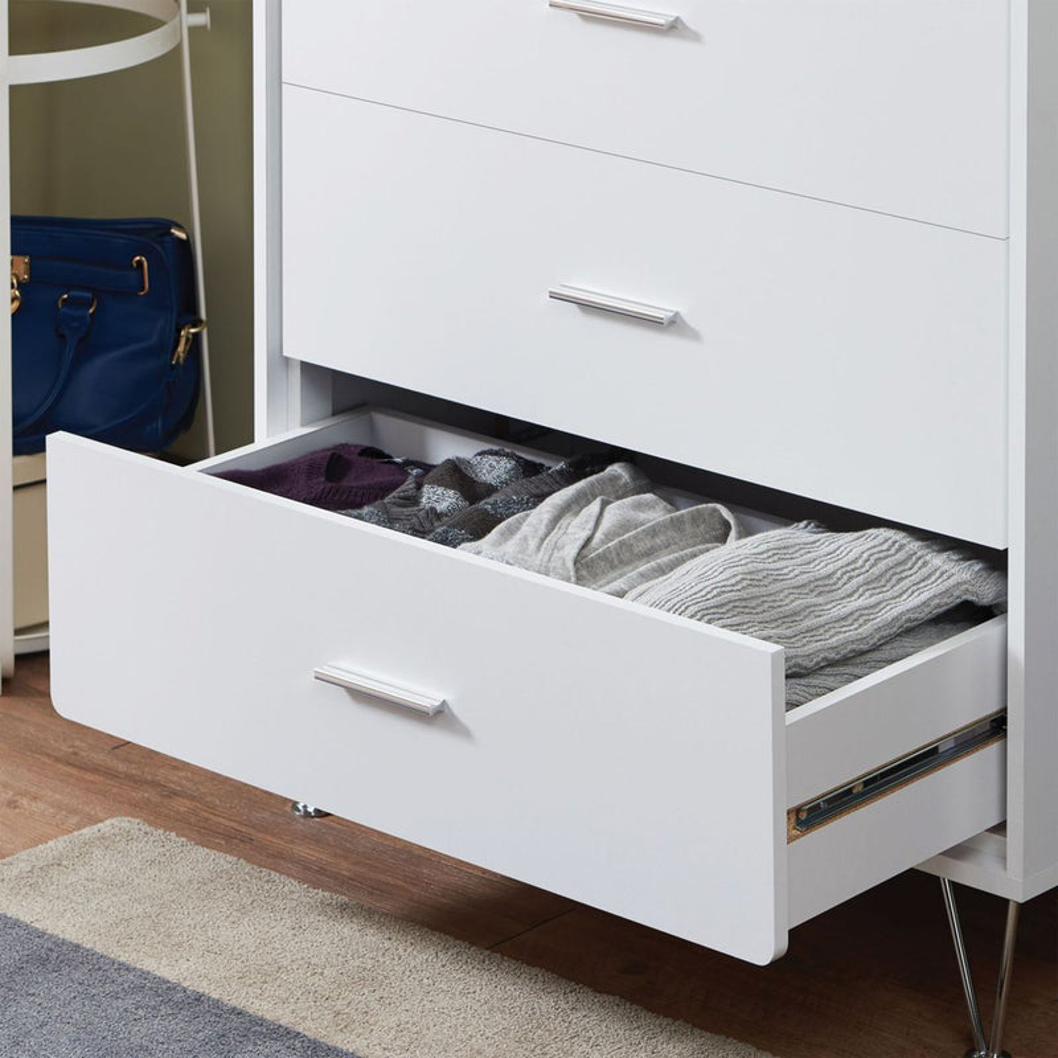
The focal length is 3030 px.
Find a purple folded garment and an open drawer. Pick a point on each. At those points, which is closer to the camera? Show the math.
Purple folded garment: at (332, 476), depth ≈ 284.8 cm
Open drawer: at (512, 681), depth ≈ 242.7 cm
Comparison: 242.7 < 284.8
Answer: open drawer
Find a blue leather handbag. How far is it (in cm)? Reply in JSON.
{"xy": [103, 331], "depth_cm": 344.3}
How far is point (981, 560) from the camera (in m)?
2.560
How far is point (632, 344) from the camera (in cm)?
264.6
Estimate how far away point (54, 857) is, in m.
2.963
